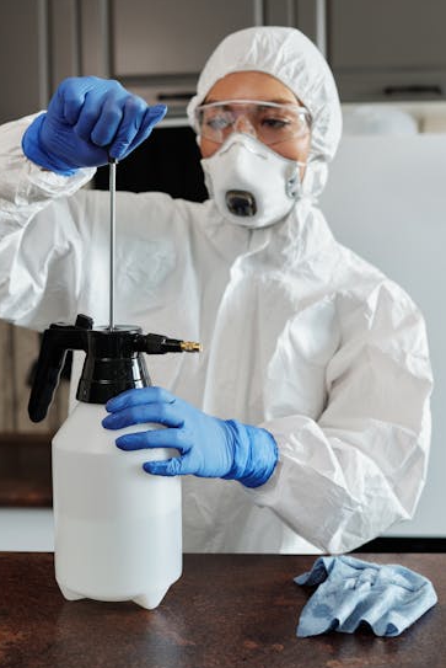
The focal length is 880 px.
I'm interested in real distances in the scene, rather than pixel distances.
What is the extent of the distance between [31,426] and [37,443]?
11 centimetres

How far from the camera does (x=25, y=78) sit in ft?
7.19

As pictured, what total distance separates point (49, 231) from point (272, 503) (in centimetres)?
53

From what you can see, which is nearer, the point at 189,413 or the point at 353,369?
the point at 189,413

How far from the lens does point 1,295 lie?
1.24m

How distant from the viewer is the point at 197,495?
1268 mm

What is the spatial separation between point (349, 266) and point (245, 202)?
0.73 ft

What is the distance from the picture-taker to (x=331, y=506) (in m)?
1.02

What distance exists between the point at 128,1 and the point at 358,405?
137 centimetres

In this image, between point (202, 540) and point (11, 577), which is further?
point (202, 540)

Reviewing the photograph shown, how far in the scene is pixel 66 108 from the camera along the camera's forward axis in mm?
923

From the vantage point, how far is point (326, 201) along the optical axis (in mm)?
1880

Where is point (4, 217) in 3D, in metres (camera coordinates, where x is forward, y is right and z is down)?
(1.08, -0.27, -0.14)

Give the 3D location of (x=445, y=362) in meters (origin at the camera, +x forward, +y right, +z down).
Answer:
(1.87, 0.47, 0.06)

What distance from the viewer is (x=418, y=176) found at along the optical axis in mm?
1852

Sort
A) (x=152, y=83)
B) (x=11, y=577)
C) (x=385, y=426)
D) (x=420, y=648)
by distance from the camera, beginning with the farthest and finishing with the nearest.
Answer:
(x=152, y=83)
(x=385, y=426)
(x=11, y=577)
(x=420, y=648)

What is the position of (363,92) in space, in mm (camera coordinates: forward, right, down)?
(2090, 334, -575)

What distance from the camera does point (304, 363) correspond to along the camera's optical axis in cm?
130

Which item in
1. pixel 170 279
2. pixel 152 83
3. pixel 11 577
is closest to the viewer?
pixel 11 577

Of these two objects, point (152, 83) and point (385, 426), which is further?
point (152, 83)

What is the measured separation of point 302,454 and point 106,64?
1.46 metres

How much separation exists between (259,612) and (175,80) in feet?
5.18

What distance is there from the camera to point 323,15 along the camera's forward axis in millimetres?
2094
